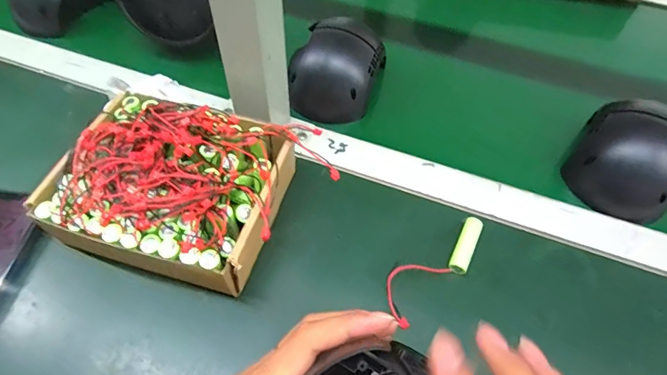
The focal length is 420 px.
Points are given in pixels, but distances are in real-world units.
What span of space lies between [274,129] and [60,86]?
0.269 m

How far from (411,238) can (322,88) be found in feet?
0.605

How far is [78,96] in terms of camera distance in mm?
443

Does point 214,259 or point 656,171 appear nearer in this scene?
point 214,259

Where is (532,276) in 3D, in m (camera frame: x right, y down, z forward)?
(0.165, 0.074, 0.346)

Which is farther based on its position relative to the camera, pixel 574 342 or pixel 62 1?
pixel 62 1

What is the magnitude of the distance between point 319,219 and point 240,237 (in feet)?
0.313

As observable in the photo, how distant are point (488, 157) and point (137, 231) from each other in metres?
0.402

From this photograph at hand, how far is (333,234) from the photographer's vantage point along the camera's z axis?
1.201 ft

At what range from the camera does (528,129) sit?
1.642ft

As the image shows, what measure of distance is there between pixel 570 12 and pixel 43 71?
0.710 m

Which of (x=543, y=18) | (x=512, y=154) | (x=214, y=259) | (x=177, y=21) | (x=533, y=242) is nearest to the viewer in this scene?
(x=214, y=259)

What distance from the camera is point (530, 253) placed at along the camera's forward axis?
0.356m

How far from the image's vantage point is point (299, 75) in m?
0.430

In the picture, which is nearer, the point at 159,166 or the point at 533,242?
the point at 159,166

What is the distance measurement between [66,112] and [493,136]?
0.483 meters

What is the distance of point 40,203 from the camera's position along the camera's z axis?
0.304m

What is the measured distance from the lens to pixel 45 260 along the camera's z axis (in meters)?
0.330

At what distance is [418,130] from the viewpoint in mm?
522

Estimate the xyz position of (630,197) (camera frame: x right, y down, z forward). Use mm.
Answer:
(271, 9, 381)

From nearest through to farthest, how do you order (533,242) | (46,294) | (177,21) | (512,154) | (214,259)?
(214,259), (46,294), (533,242), (177,21), (512,154)

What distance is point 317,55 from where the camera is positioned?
0.430 meters

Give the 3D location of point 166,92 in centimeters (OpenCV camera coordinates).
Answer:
(-16.8, -9.6, 41.7)
